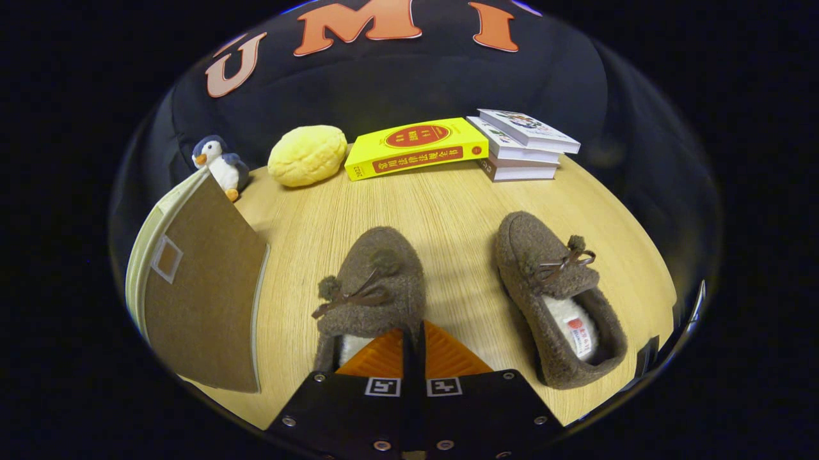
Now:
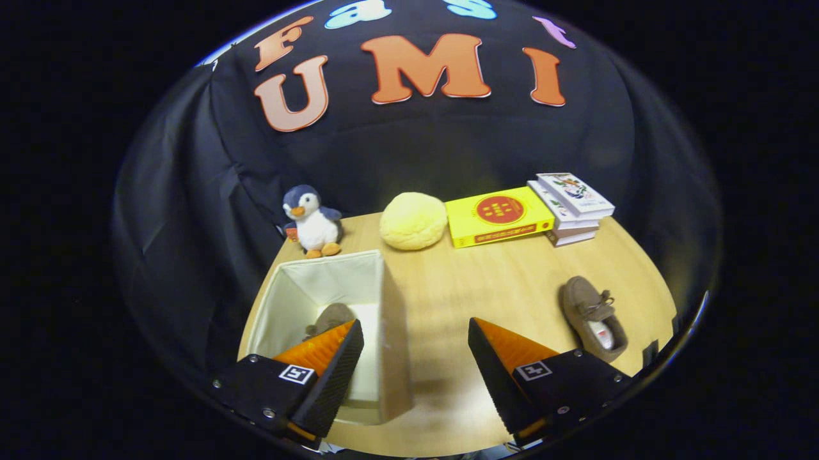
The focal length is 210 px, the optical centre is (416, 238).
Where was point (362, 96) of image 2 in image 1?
[288, 50]
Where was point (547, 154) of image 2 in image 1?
[496, 96]
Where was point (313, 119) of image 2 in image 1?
[241, 81]
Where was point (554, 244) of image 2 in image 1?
[492, 177]
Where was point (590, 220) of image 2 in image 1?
[545, 152]
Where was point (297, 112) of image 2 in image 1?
[231, 78]
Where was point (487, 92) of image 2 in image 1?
[418, 33]
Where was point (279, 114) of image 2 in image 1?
[217, 83]
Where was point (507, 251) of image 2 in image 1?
[419, 182]
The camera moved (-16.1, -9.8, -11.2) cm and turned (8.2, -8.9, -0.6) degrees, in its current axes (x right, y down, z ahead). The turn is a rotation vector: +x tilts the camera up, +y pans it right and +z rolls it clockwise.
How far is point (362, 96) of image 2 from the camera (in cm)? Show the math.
In image 1: (288, 50)
Lens distortion: too large to triangulate
Estimated depth ≈ 49.5 cm
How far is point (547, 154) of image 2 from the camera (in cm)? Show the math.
In image 1: (496, 96)
Lens distortion: too large to triangulate
Estimated depth ≈ 61.7 cm
